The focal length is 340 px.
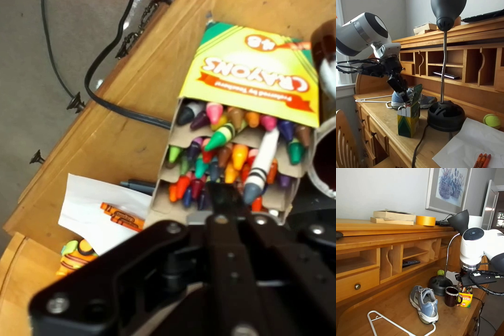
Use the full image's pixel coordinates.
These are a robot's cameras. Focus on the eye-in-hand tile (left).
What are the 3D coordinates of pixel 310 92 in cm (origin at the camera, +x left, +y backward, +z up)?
(-7.9, -19.3, 4.2)

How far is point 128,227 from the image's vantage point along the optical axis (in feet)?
1.508

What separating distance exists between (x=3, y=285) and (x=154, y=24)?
19.83 inches

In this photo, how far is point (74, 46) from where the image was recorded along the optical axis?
122.4cm

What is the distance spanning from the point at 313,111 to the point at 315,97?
13mm

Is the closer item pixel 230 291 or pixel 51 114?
pixel 230 291

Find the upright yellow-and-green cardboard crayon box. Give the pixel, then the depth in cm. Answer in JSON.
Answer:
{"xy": [248, 77], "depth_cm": 19.6}

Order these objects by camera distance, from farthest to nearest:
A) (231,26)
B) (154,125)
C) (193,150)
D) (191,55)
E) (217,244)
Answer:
(154,125) → (191,55) → (231,26) → (193,150) → (217,244)

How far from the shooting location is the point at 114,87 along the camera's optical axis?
1.016ft

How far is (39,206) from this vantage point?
1.688 feet

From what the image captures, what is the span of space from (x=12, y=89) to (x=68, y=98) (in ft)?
0.893

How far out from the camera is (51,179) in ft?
1.480

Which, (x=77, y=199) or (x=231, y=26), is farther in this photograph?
(x=77, y=199)

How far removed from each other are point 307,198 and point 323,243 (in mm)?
160

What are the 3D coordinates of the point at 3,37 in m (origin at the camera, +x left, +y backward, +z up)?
(0.621, -1.280, 0.492)

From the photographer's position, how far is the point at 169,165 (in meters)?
0.193

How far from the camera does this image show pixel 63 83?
1.363m

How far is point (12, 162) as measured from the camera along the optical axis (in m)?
1.923
